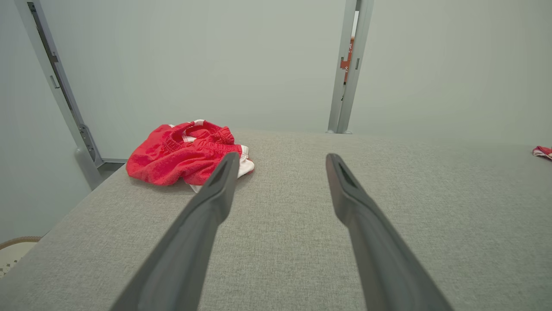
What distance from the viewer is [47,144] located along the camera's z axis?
1.737 ft

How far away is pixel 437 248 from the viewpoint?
0.22 meters

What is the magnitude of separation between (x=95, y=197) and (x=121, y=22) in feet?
2.03

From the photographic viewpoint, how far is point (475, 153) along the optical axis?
0.41 meters

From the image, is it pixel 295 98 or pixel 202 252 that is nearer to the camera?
pixel 202 252

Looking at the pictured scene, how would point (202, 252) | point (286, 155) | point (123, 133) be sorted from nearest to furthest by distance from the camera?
point (202, 252), point (286, 155), point (123, 133)

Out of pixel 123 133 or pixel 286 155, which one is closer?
pixel 286 155

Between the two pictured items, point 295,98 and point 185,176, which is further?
point 295,98

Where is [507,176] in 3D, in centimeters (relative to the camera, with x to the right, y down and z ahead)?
(39.1, 4.5, 33.6)

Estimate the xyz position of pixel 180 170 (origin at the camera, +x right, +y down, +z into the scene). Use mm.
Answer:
(-125, 27, 271)

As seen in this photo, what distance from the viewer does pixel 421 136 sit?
2.615ft

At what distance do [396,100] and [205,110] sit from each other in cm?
69.1

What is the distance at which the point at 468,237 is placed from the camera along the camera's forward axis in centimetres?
23.2

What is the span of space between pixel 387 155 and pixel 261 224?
0.896ft

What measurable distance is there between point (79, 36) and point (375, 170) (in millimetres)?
961

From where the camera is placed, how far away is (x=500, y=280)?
192mm

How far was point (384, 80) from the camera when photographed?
70.8 cm

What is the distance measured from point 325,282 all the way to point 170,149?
0.900 ft

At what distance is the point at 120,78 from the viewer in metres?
0.72

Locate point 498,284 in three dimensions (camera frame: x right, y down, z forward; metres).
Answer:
(0.216, 0.131, 0.189)

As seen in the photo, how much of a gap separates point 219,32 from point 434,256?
0.73 m

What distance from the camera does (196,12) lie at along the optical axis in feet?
2.05

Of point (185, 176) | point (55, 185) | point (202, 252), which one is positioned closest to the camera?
point (202, 252)
